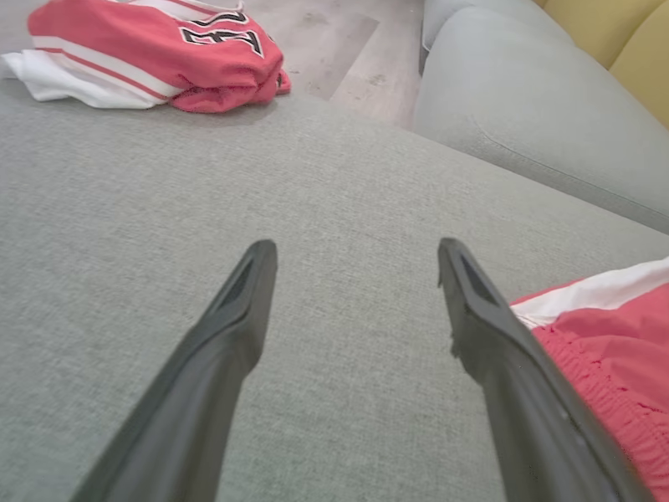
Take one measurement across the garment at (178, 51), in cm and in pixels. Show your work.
Actual size ≈ 18.8 cm
Endpoints: (34, 45), (282, 56)
Apparent size = sqrt((282 - 34)^2 + (56 - 45)^2) = 248 px
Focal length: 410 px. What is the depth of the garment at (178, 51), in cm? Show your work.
Distance from the camera = focal length * actual size / apparent size = 410 * 18.8 / 248 = 31.1 cm
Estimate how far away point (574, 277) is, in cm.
29.9
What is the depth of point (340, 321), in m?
0.212
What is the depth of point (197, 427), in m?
0.061
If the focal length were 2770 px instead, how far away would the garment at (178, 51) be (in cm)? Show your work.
Distance from the camera = focal length * actual size / apparent size = 2770 * 18.8 / 248 = 210.0 cm
